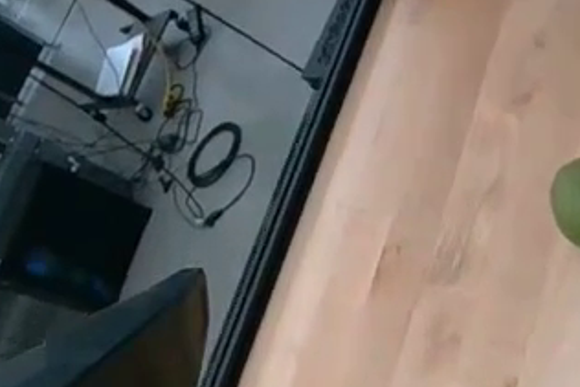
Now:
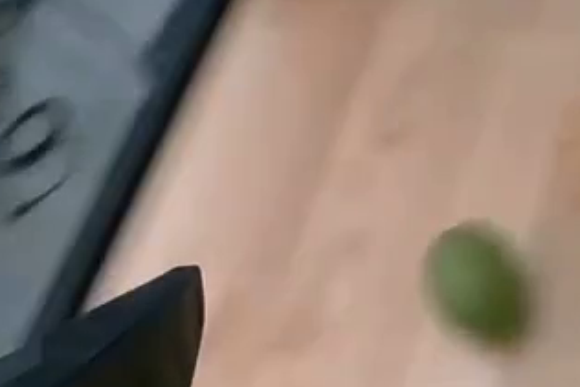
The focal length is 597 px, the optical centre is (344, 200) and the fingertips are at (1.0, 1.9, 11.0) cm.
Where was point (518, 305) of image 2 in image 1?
out of view
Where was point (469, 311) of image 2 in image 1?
out of view
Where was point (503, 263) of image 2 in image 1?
out of view
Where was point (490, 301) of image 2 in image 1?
out of view
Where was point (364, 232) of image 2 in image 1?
[502, 178]
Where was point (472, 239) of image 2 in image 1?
out of view
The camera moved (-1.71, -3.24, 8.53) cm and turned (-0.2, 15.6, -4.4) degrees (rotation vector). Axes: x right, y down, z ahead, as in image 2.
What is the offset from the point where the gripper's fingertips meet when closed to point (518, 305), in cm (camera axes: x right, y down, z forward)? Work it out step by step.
Match in image 1: out of view, so can't triangulate
Depth ≈ 28.7 cm
Right of the camera = (x - centre x) × depth / focal length = (518 - 344) × 28.7 / 597 = 8.4 cm
Down from the camera = (y - centre y) × depth / focal length = (305 - 200) × 28.7 / 597 = 5.0 cm
From the fingertips = (right, down, depth) - fingertips = (8.4, 5.0, 28.7) - (1.0, 1.9, 11.0) = (7.4, 3.1, 17.7) cm
If I closed now, would that point be between the fingertips? no
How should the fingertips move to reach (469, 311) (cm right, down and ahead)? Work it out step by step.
Match in image 1: out of view, so can't triangulate
Depth ≈ 27.9 cm
Right of the camera = (x - centre x) × depth / focal length = (469 - 344) × 27.9 / 597 = 5.8 cm
Down from the camera = (y - centre y) × depth / focal length = (311 - 200) × 27.9 / 597 = 5.2 cm
From the fingertips = (right, down, depth) - fingertips = (5.8, 5.2, 27.9) - (1.0, 1.9, 11.0) = (4.8, 3.3, 16.9) cm
If I closed now, would that point be between the fingertips? no
